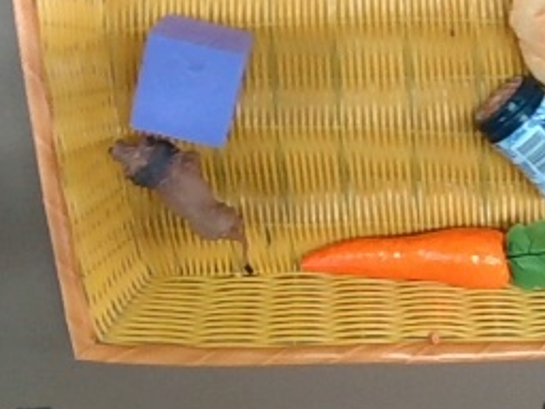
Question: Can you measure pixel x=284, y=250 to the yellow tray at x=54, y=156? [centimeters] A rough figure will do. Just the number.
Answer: 17

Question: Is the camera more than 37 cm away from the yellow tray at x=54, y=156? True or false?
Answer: true

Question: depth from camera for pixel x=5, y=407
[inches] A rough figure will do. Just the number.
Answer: 26

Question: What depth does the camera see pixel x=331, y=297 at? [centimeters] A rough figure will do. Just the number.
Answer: 58

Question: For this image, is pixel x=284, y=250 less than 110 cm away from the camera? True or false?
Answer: true

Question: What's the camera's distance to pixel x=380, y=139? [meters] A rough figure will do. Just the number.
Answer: 0.56

